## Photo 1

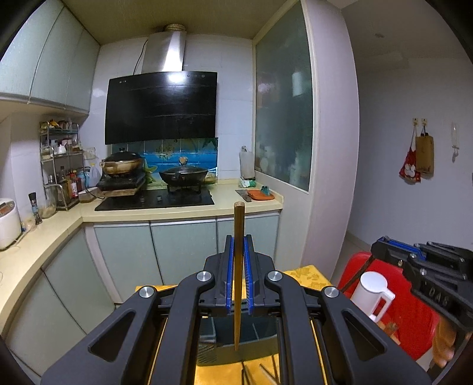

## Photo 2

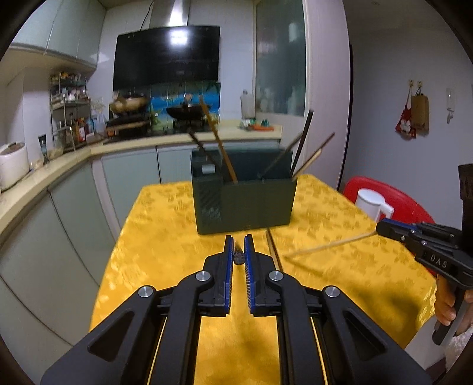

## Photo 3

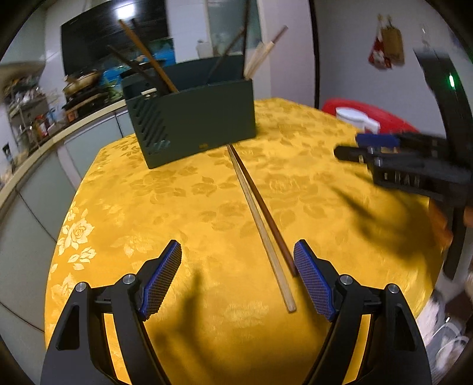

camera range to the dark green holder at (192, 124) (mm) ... 274
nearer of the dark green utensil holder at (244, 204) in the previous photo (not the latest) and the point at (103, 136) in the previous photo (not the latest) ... dark green utensil holder at (244, 204) in the previous photo (not the latest)
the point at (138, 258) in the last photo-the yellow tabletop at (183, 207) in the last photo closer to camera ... point at (138, 258) in the last photo
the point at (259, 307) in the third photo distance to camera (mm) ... 117
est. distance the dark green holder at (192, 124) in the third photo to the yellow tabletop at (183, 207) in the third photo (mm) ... 146
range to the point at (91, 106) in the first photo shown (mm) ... 1016
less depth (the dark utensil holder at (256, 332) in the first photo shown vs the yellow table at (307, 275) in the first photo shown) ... dark utensil holder
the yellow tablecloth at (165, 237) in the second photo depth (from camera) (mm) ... 363
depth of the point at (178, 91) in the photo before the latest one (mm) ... 1277
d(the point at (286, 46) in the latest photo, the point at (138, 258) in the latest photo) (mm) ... 998
